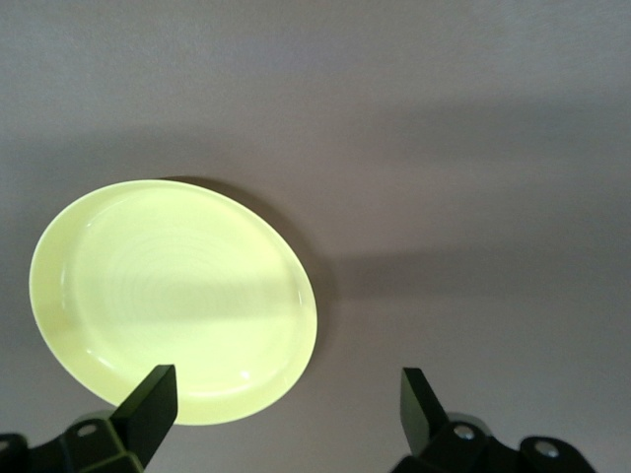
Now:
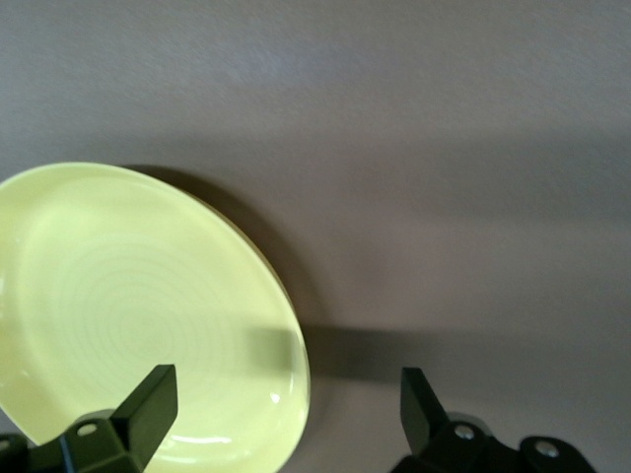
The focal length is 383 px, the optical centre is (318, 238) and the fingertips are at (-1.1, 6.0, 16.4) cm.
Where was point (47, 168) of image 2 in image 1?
[99, 191]
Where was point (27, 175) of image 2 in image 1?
[83, 199]
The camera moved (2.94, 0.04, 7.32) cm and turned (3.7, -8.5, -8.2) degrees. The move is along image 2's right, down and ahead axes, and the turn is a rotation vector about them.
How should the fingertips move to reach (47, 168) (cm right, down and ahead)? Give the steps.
In image 1: (99, 191)
Lens distortion: small
Without the rotation = (99, 191) rotated by (-3.7, 8.5, 8.2) degrees = (177, 194)
Shift in x = 177 − 47 = 130 px
Pixels from centre = 177 − 318 = -141 px
Depth = (focal length × move right − pixels from centre × move ahead) ÷ shift = (383 × 2.94 − (-141) × 7.32) ÷ 130 = (1126.02 − (-1032.12)) ÷ 130 = 2158.14 ÷ 130 = 16.6 cm
Right of the camera ≈ -11.9 cm
Down from the camera ≈ -3.0 cm
Offset = (right, down, depth) − fingertips = (-11.9, -3.0, 16.6) − (-1.1, 6.0, 16.4) = (-10.8, -9.0, 0.2) cm
If I closed now, would that point be between the fingertips? no
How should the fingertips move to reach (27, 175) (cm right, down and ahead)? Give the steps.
In image 1: (83, 199)
Lens distortion: small
Without the rotation = (83, 199) rotated by (-3.7, 8.5, 8.2) degrees = (162, 199)
Shift in x = 162 − 27 = 135 px
Pixels from centre = 162 − 318 = -156 px
Depth = (focal length × move right − pixels from centre × move ahead) ÷ shift = (383 × 2.94 − (-156) × 7.32) ÷ 135 = (1126.02 − (-1141.92)) ÷ 135 = 2267.94 ÷ 135 = 16.8 cm
Right of the camera = (x − centre x) × depth ÷ focal length = (27 − 318) × 16.8 ÷ 383 = -12.8 cm
Down from the camera = (y − centre y) × depth ÷ focal length = (175 − 238) × 16.8 ÷ 383 = -2.8 cm
Offset = (right, down, depth) − fingertips = (-12.8, -2.8, 16.8) − (-1.1, 6.0, 16.4) = (-11.7, -8.8, 0.4) cm
If I closed now, would that point be between the fingertips? no
